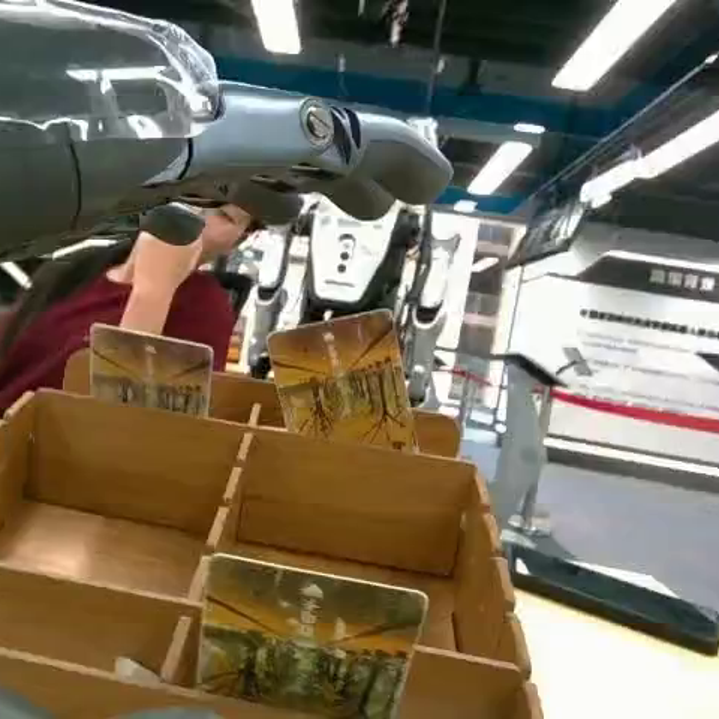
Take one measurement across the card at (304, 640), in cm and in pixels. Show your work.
Physical size ≈ 5.3 cm
Edges: (202, 621), (408, 661)
Size in the image = √((408 − 202)² + (661 − 621)²) = 210 px
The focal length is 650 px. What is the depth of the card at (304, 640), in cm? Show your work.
Depth = focal length × physical size / size in the image = 650 × 5.3 / 210 = 16.4 cm
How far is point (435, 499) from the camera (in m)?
0.262
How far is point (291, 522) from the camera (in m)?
0.270
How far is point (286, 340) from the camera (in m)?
0.264
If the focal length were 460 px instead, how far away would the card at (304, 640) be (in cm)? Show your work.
Depth = focal length × physical size / size in the image = 460 × 5.3 / 210 = 11.6 cm
